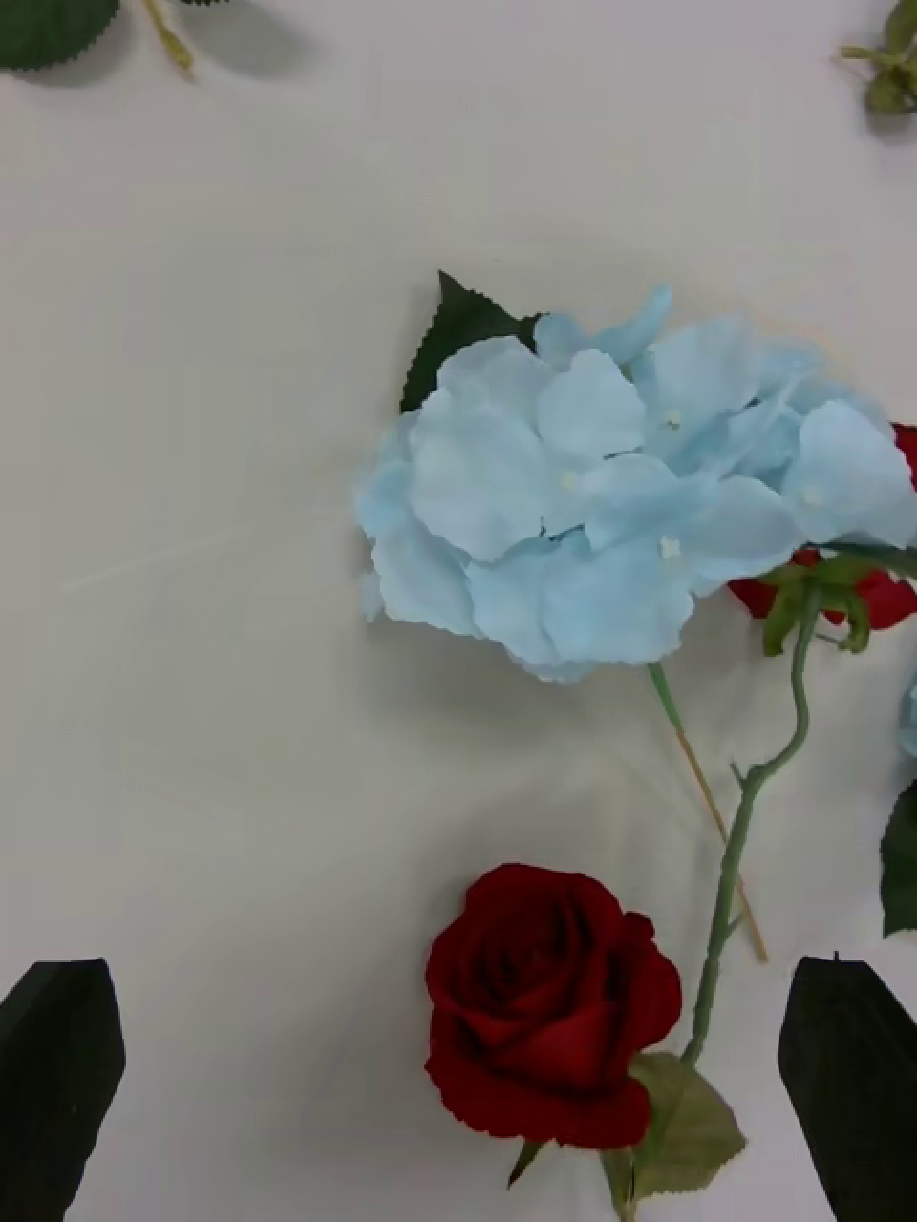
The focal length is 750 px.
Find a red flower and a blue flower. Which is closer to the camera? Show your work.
Red flower: at (545, 1003), depth ~ 22.7 cm
Blue flower: at (612, 499), depth ~ 17.7 cm
Depths: 17.7 < 22.7
Answer: blue flower
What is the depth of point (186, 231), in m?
0.234
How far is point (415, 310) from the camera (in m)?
0.263
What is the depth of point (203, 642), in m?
0.239
